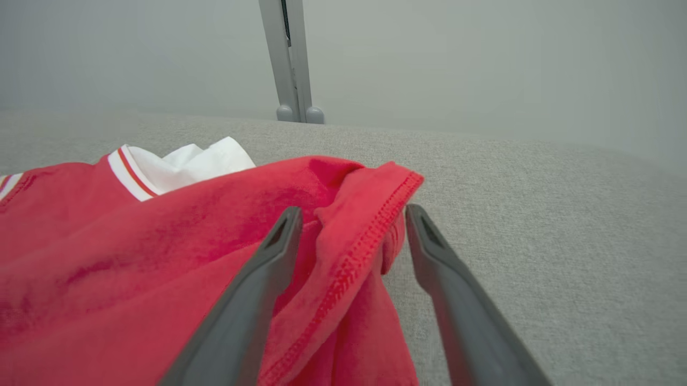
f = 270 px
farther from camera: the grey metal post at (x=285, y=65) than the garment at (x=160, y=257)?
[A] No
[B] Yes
[B]
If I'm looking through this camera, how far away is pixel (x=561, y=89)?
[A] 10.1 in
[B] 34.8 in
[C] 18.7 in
[C]
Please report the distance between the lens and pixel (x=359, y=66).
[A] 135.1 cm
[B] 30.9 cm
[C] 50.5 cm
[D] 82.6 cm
[C]
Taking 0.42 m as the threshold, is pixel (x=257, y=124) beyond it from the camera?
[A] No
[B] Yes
[A]
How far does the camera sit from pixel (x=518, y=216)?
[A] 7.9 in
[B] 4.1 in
[A]
